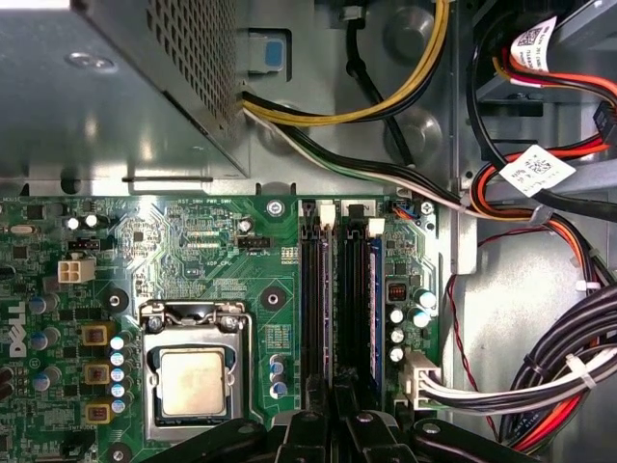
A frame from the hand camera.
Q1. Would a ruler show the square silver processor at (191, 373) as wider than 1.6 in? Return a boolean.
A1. False

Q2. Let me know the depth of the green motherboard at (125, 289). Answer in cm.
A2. Depth: 18.1 cm.

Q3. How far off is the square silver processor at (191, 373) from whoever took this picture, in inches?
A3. I'd say 7.0 in.

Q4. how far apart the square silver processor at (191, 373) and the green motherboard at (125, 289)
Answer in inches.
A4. About 2.0 in apart.

